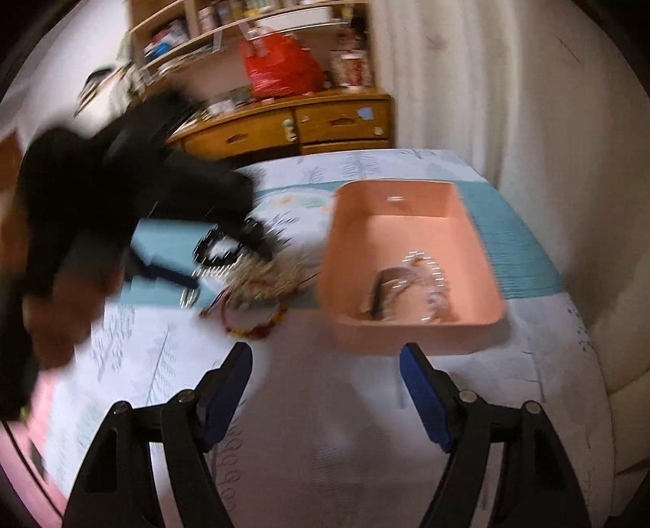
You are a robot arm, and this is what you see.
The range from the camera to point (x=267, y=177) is 41.4 cm.
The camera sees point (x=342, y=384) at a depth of 16.9 cm.
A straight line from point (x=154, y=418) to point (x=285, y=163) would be 47.4 cm long.
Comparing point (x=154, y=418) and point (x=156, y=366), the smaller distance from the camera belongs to point (x=154, y=418).
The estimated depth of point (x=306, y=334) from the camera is 20.0 cm.
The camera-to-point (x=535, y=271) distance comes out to 20.5 cm.
